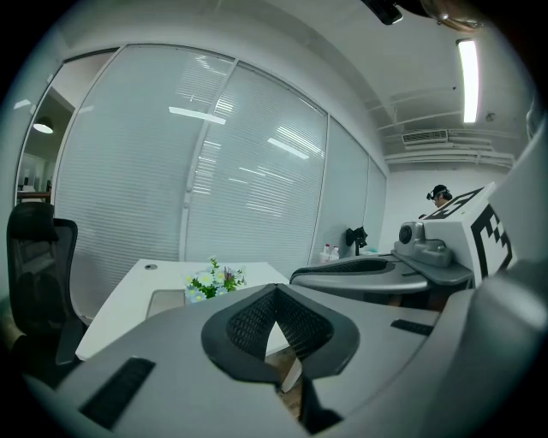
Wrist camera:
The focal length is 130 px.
Q: Quick one: the tray near 165,300 or the point at 245,211, which is farther out from the camera?
A: point at 245,211
Q: distance camera the flower near 213,279
Give it in cm. Leave out the unit.
A: 28.2
Q: please estimate depth for the point at 312,156
Give it in cm. Leave out the unit.
A: 114.3
Q: Say the depth of the point at 157,255. Give it in cm. Leave out the unit.
A: 63.4
Q: How far away does the point at 313,115 sit from the point where this was shot (cm)? Leave out the unit.
A: 110.8
Q: From the camera's point of view, is the point at 384,250 more than 410 centimeters away?
A: No
Q: Tell me the distance from the viewpoint to the point at 386,215. Give it in cm. Leave out the unit.
A: 229.1
Q: I need to know if the point at 226,263 is closer than 50 centimeters to the camera.
A: No
